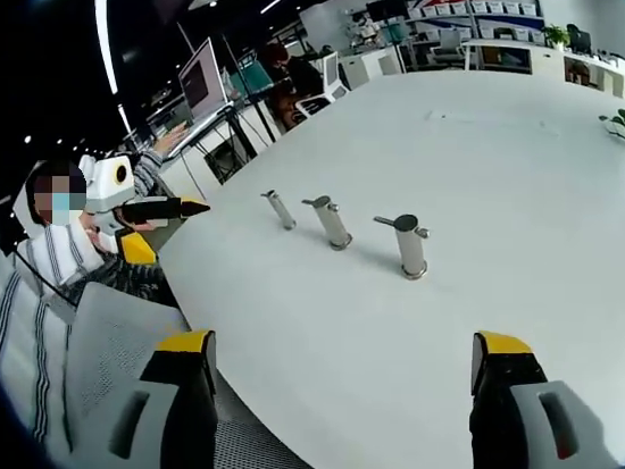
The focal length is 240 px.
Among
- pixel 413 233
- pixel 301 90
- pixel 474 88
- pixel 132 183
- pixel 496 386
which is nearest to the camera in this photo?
pixel 496 386

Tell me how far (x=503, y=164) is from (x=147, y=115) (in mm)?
5511

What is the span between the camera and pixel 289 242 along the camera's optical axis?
328 millimetres

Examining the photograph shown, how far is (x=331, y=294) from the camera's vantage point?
0.240 m

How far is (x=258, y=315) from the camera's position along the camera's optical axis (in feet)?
0.850

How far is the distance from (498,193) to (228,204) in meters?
0.498

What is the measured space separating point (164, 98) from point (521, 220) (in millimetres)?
5573

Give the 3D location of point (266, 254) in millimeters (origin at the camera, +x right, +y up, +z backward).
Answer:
(-64, -28, -329)

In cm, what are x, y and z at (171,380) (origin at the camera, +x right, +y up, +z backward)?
(-5.4, -5.5, -6.6)

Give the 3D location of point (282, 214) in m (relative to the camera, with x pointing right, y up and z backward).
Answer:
(-0.041, 0.028, -0.330)

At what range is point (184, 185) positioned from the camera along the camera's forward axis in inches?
73.71

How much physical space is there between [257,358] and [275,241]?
170 mm

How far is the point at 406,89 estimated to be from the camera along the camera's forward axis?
66.0 cm

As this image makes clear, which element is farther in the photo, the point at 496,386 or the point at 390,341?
the point at 390,341

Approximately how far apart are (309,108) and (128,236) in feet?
7.520

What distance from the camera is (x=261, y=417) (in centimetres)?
16.9

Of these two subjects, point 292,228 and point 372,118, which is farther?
point 372,118

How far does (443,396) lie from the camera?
0.127 meters

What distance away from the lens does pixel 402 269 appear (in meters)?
0.219

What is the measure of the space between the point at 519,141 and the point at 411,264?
31.9 centimetres

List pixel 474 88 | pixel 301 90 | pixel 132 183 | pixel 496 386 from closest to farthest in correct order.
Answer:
pixel 496 386
pixel 132 183
pixel 474 88
pixel 301 90

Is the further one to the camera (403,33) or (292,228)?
(403,33)

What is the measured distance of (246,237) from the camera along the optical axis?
15.09 inches
